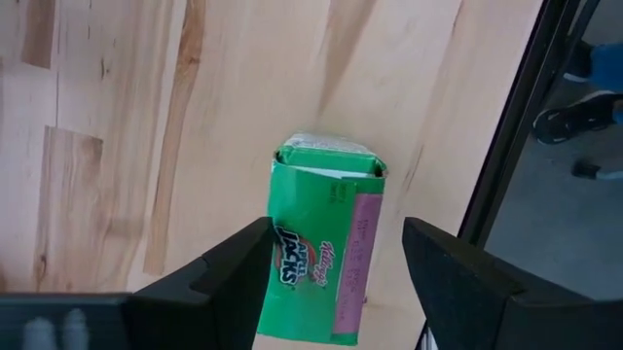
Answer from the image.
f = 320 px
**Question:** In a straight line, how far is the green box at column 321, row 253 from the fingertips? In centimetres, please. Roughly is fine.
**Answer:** 1

